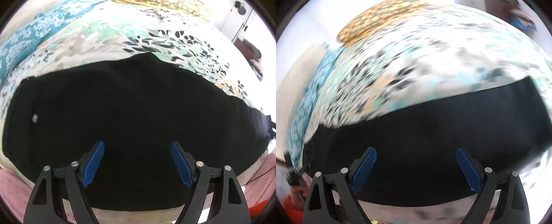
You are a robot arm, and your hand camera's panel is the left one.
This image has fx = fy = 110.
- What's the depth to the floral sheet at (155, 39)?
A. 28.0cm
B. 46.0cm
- A.
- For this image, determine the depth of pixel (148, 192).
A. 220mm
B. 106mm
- B.
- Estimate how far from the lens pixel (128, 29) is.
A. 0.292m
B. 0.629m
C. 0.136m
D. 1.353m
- A.
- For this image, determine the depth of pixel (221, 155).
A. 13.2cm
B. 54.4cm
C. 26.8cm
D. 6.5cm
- A.
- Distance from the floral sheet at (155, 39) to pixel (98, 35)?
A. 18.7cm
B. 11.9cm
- A.
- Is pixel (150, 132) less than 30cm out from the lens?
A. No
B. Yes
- B.
